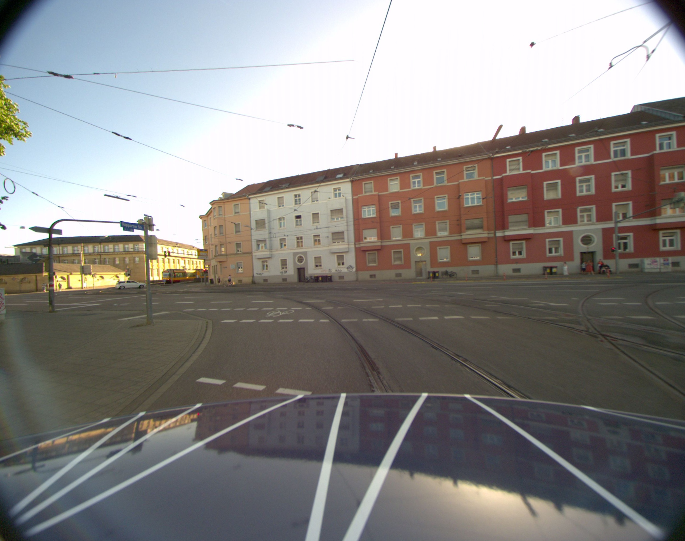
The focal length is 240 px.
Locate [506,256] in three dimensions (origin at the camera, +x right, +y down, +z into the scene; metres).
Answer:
(19.95, -2.03, 29.57)

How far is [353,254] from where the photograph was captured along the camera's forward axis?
3548 centimetres

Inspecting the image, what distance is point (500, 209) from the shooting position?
2958 centimetres

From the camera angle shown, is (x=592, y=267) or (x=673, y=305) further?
(x=592, y=267)

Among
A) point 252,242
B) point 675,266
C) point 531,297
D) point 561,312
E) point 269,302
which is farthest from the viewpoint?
point 252,242

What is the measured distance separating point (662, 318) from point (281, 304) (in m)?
13.2

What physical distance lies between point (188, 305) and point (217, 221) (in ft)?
106

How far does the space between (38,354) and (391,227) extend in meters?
32.3

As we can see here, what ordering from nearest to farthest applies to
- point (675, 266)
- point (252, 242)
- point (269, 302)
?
point (269, 302) < point (675, 266) < point (252, 242)

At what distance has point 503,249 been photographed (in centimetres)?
2959

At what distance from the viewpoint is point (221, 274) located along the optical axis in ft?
146

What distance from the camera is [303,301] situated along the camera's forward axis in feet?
45.7

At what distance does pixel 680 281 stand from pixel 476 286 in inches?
407

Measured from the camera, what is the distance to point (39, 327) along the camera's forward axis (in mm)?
9256

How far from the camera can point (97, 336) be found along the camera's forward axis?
7.55 m

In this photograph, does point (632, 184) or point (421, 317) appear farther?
point (632, 184)

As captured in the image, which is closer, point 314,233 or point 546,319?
point 546,319

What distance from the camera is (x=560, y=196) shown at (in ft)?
90.9

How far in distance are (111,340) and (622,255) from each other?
42.0 m

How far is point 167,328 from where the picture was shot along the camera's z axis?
810 centimetres

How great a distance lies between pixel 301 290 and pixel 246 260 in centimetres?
2379

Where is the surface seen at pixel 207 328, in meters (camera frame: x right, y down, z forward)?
(-4.47, 1.81, 7.87)

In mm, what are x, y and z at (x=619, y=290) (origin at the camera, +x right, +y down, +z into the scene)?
(13289, 818, 11616)
